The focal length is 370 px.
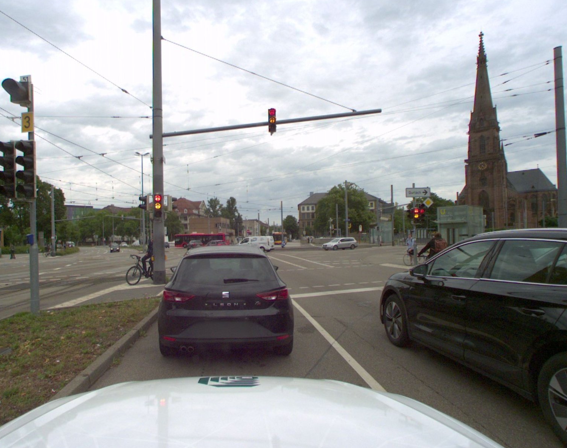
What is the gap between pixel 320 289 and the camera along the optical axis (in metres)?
11.5

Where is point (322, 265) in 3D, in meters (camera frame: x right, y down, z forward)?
(2.12, 2.51, 22.68)

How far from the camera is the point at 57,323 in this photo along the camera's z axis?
237 inches

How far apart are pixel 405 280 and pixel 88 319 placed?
17.5 ft

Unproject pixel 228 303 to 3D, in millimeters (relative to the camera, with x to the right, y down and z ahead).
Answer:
(-687, 939, 4270)

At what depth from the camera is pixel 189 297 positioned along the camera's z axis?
4.17m

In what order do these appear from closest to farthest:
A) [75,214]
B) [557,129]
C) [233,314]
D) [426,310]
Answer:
[233,314] → [426,310] → [557,129] → [75,214]

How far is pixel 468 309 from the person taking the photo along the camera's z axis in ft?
13.0

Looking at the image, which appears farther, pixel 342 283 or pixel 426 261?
pixel 342 283

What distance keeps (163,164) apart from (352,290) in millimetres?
7575

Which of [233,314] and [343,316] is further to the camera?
[343,316]

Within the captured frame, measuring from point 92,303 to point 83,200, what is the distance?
2563 centimetres

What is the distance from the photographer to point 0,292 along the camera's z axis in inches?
427

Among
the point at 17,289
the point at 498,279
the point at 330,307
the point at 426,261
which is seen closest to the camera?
the point at 498,279

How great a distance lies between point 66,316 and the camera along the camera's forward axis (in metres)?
6.51

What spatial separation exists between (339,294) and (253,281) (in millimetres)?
6619

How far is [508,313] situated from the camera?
342cm

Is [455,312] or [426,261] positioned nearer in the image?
[455,312]

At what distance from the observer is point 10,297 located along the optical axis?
992cm

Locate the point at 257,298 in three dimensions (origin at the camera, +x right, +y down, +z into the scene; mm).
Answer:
(-342, 864, 4287)

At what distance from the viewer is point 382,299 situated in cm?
598

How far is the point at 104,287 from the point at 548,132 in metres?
21.7

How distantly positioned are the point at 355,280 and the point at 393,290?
9.00 metres
